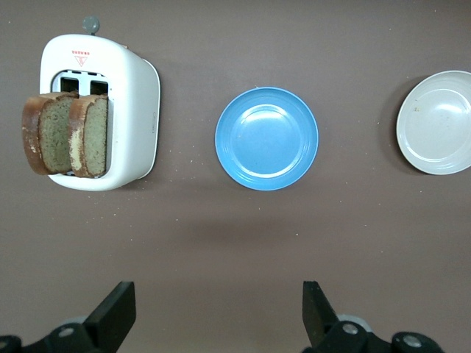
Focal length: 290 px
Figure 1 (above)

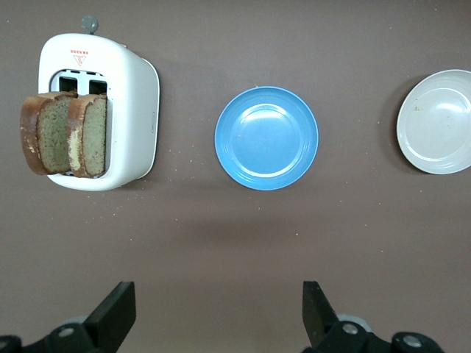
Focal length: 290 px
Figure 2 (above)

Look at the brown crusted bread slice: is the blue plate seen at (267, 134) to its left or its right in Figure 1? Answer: Right.
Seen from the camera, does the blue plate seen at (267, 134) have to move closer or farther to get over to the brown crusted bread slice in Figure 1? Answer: Closer.
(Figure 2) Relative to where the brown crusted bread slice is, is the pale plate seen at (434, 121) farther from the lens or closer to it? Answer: Farther.
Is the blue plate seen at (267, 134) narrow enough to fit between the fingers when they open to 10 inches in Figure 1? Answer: Yes.
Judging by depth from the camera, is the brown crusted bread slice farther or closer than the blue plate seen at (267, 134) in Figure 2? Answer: Closer.
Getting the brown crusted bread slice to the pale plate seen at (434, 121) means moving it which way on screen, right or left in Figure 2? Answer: Right.
